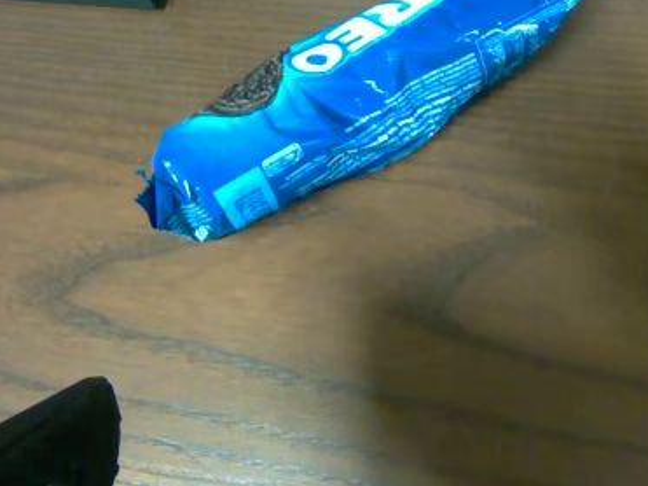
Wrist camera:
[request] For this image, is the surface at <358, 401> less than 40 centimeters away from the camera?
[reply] yes
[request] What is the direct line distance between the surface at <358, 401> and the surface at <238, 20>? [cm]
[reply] It comes to 17.2 centimeters.
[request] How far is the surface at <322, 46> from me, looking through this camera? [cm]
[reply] Roughly 19.6 centimeters.
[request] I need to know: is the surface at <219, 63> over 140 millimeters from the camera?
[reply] yes
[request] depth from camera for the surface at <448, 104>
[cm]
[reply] The surface at <448, 104> sits about 20.3 centimeters away.
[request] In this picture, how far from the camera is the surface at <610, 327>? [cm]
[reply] Close to 18.6 centimeters.
